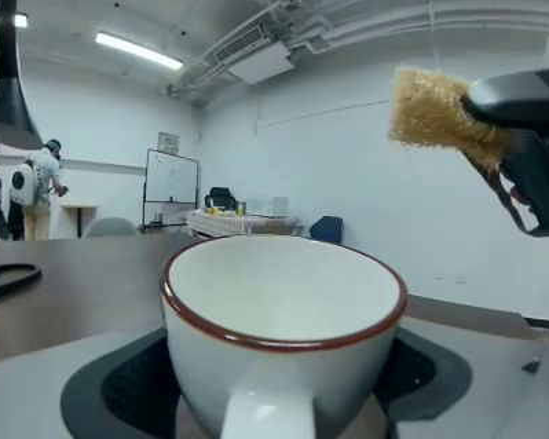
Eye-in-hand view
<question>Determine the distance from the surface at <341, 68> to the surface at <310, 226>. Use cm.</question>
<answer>~210.6 cm.</answer>
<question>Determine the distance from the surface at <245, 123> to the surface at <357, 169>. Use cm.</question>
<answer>~209.1 cm.</answer>
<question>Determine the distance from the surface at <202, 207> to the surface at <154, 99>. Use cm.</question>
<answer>~237.8 cm.</answer>
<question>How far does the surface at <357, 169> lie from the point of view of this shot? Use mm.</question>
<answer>~2216 mm.</answer>
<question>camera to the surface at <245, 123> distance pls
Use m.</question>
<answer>~3.310 m.</answer>
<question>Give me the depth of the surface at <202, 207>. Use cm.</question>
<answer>~410.9 cm.</answer>
